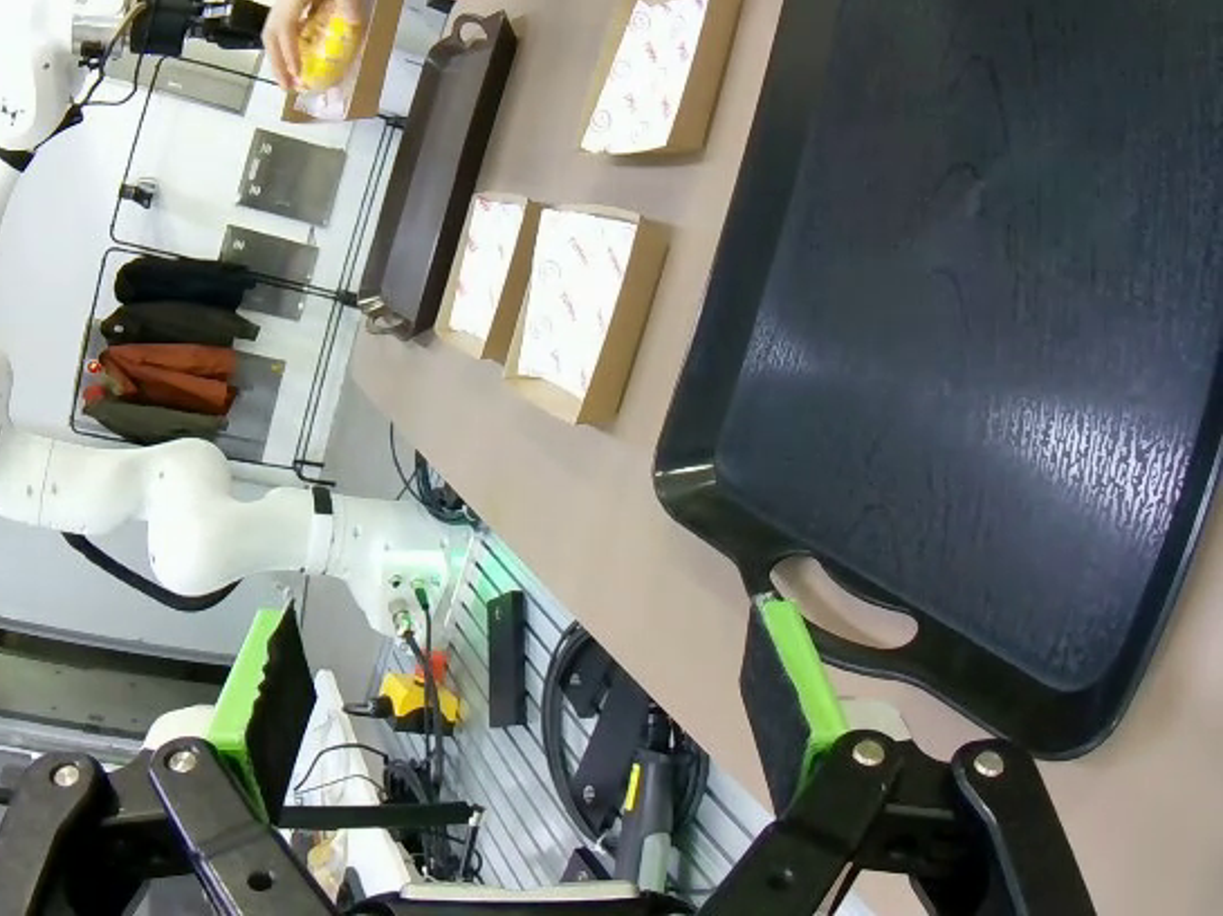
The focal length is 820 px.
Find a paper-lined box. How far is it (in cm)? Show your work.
Position in the image: (598, 259)
Edge pixels: (557, 416), (609, 209)
Size in pixels = √((609 - 557)² + (416 - 209)²) = 213 px
Physical size ≈ 15.2 cm
Distance = focal length · physical size / size in pixels = 820 · 15.2 / 213 = 58.5 cm
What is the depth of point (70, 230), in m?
3.64
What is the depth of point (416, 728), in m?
0.96
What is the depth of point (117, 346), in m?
3.75
